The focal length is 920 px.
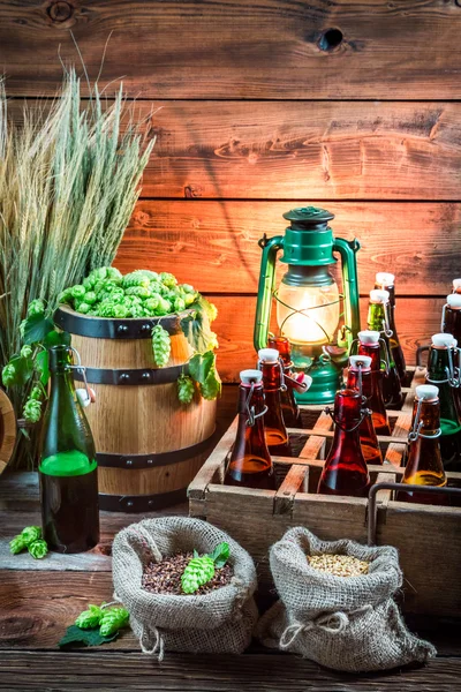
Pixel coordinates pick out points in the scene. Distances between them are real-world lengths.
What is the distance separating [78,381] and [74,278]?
0.26 metres

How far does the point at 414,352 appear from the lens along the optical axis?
196 centimetres

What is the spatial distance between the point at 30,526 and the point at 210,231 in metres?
0.71

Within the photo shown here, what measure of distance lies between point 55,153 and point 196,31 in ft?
1.25

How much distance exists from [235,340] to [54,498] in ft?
2.10

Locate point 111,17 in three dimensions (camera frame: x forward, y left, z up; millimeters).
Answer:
(1794, 232, 639)

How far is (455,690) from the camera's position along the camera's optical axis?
1141mm

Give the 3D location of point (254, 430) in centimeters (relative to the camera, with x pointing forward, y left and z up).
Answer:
(134, -3, -12)

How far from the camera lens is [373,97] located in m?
1.81

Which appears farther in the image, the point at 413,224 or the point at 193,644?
the point at 413,224

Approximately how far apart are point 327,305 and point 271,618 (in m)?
0.67

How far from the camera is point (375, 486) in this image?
3.95 feet

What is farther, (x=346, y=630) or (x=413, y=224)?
(x=413, y=224)

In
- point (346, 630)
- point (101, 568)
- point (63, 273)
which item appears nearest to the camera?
point (346, 630)

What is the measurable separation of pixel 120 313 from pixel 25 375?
26 cm

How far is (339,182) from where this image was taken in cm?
187

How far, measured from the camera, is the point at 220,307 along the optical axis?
1.95 m

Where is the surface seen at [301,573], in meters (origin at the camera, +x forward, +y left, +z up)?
(1.14, -0.09, -0.28)

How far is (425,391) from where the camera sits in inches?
49.3

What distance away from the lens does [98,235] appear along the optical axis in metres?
1.74

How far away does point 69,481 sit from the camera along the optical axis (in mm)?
1454

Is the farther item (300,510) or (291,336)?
(291,336)

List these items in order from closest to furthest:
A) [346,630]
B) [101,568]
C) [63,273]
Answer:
[346,630] < [101,568] < [63,273]
